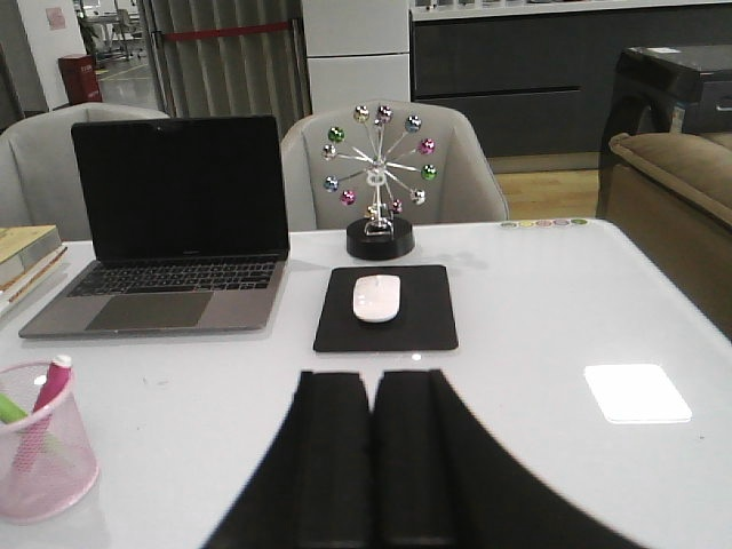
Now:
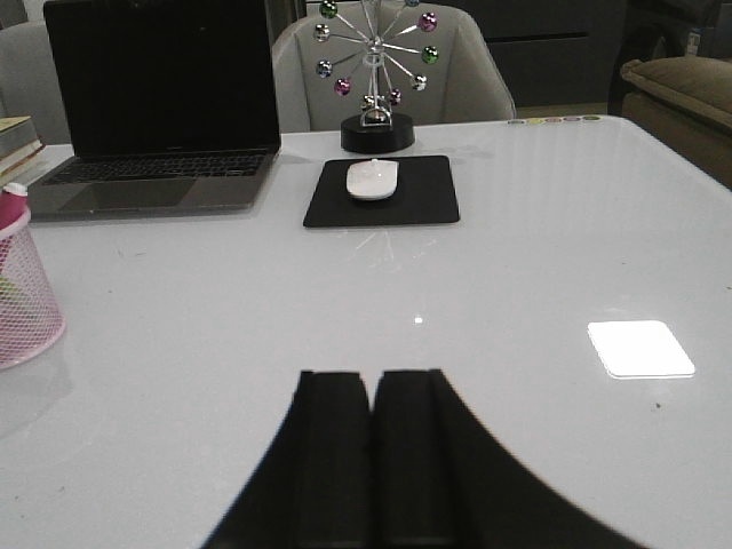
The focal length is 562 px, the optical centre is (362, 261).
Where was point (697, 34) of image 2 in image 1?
[681, 109]
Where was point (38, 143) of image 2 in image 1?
[61, 247]
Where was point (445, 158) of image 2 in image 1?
[443, 268]
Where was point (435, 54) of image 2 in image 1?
[433, 172]
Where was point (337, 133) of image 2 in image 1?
[343, 233]
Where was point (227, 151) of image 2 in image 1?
[239, 257]
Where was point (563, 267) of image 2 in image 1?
[552, 406]
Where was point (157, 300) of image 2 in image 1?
[181, 439]
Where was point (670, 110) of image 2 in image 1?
[657, 187]
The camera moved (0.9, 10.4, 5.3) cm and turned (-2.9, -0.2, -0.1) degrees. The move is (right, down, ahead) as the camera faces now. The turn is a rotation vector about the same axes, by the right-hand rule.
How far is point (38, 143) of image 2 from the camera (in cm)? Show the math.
In image 1: (61, 247)
Lens distortion: small
Corrected for the turn = (61, 247) rotated by (2.9, 0.2, 0.1) degrees = (63, 218)
Shift in y = 218 - 143 = 75 px
Pixels from centre = 218 - 261 = -43 px
Depth = (focal length * move down - pixels from centre * move ahead) / shift = (562 * 10.4 - (-43) * 5.3) / 75 = (5844.8 - (-227.9)) / 75 = 6072.7 / 75 = 81.0 cm
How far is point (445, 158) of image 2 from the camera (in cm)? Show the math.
In image 1: (443, 268)
Lens distortion: small
Corrected for the turn = (443, 268) rotated by (2.9, 0.2, 0.1) degrees = (445, 240)
Shift in y = 240 - 158 = 82 px
Pixels from centre = 240 - 261 = -21 px
Depth = (focal length * move down - pixels from centre * move ahead) / shift = (562 * 10.4 - (-21) * 5.3) / 82 = (5844.8 - (-111.3)) / 82 = 5956.1 / 82 = 72.6 cm
